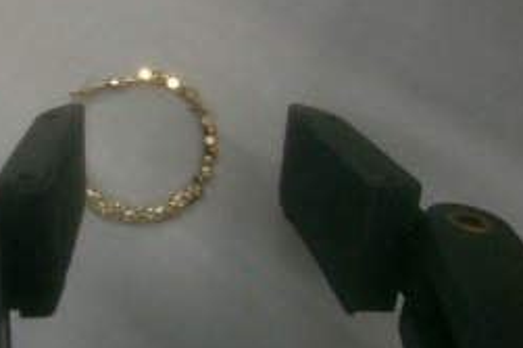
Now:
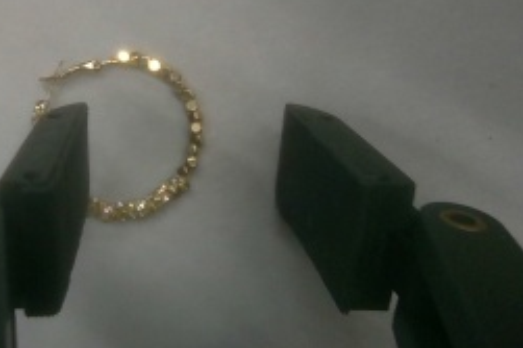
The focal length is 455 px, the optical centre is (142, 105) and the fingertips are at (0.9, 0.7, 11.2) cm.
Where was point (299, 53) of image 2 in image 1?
[304, 74]
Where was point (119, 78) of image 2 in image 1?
[141, 94]
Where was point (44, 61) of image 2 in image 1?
[72, 77]
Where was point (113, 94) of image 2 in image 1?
[135, 109]
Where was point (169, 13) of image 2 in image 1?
[187, 36]
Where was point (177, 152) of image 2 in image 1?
[192, 162]
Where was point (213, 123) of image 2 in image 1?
[226, 137]
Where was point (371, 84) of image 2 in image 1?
[370, 104]
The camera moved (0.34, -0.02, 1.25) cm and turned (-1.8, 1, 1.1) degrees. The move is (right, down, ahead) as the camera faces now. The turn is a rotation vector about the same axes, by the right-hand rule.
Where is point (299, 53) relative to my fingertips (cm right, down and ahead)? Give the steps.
In image 1: (304, 74)
Lens distortion: small
With the camera's turn undone = (304, 74) rotated by (1.8, -1, -1.1) degrees = (295, 57)
Shift in x = 295 − 299 = -4 px, too small to triangulate
Depth ≈ 12.2 cm
Right of the camera = (x − centre x) × depth ÷ focal length = (299 − 142) × 12.2 ÷ 455 = 4.2 cm
Down from the camera = (y − centre y) × depth ÷ focal length = (53 − 105) × 12.2 ÷ 455 = -1.4 cm
From the fingertips = (right, down, depth) − fingertips = (4.2, -1.4, 12.2) − (0.9, 0.7, 11.2) = (3.3, -2.1, 1.0) cm
Would the fingertips close on that exact spot? no
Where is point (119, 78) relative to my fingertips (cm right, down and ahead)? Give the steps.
In image 1: (141, 94)
Lens distortion: small
With the camera's turn undone = (141, 94) rotated by (1.8, -1, -1.1) degrees = (133, 80)
Shift in x = 133 − 119 = 14 px
Pixels from centre = 133 − 142 = -9 px
Depth = (focal length × move right − pixels from centre × move ahead) ÷ shift = (455 × 0.34 − (-9) × 1.25) ÷ 14 = (154.7 − (-11.25)) ÷ 14 = 165.95 ÷ 14 = 11.9 cm
Right of the camera = (x − centre x) × depth ÷ focal length = (119 − 142) × 11.9 ÷ 455 = -0.6 cm
Down from the camera = (y − centre y) × depth ÷ focal length = (78 − 105) × 11.9 ÷ 455 = -0.7 cm
From the fingertips = (right, down, depth) − fingertips = (-0.6, -0.7, 11.9) − (0.9, 0.7, 11.2) = (-1.5, -1.4, 0.7) cm
Would the fingertips close on that exact spot? maybe
